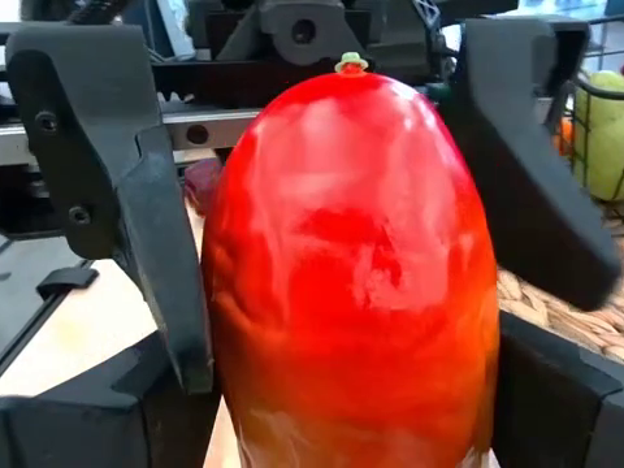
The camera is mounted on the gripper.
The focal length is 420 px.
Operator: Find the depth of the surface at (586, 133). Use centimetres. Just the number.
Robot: 29.8
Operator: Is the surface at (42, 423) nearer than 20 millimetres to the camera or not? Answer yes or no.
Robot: no
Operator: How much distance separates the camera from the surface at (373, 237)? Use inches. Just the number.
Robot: 2.7
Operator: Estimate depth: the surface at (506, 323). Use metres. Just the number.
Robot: 0.086
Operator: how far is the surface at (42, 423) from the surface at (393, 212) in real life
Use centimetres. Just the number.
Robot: 5.2
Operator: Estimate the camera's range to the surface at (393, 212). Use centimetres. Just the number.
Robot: 6.8
